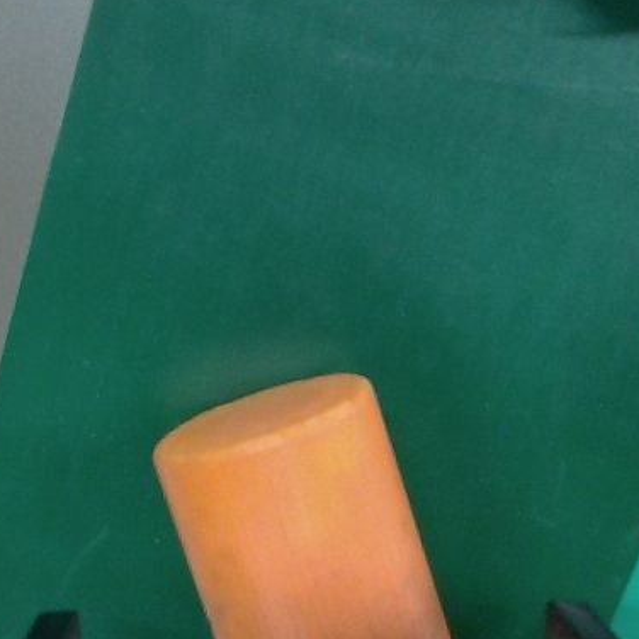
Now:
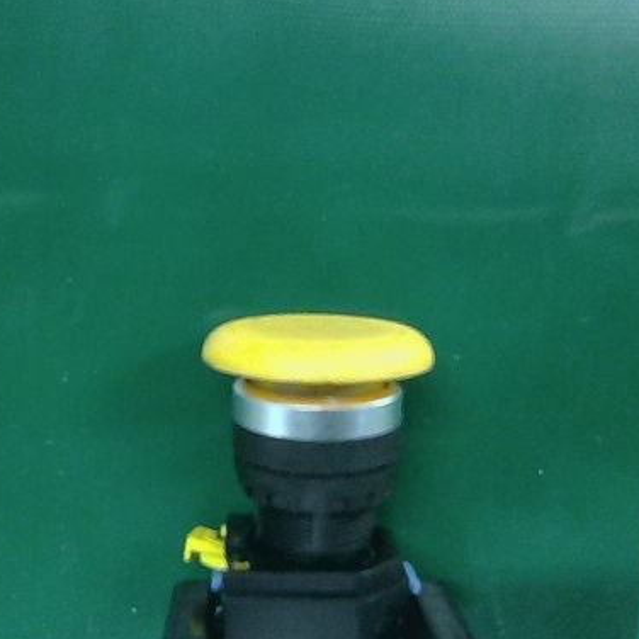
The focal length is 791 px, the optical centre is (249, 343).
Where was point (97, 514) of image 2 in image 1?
[198, 391]
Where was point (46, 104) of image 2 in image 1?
[243, 26]
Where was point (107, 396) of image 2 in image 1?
[232, 292]
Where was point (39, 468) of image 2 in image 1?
[158, 340]
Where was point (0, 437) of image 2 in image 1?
[131, 306]
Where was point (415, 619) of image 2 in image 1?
on the gripper
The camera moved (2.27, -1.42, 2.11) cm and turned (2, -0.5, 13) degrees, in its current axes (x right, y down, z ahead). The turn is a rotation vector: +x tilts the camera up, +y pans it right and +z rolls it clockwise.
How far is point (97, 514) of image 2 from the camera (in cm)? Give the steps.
Same point in image 1: (198, 391)
Lens distortion: small
With the camera's turn undone = (198, 391) rotated by (-2, 0.5, -13) degrees = (220, 428)
Parallax in x = 220 - 97 = 123 px
Pixels from centre = 220 - 249 = -29 px
Depth = (focal length * move right - pixels from centre * move ahead) / parallax = (791 * 2.27 - (-29) * 2.11) / 123 = (1795.57 - (-61.19)) / 123 = 1856.76 / 123 = 15.1 cm
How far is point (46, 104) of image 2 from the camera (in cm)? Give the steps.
Same point in image 1: (243, 26)
Lens distortion: small
With the camera's turn undone = (243, 26) rotated by (-2, 0.5, -13) degrees = (183, 66)
Parallax in x = 183 - 46 = 137 px
Pixels from centre = 183 - 249 = -66 px
Depth = (focal length * move right - pixels from centre * move ahead) / parallax = (791 * 2.27 - (-66) * 2.11) / 137 = (1795.57 - (-139.26)) / 137 = 1934.83 / 137 = 14.1 cm
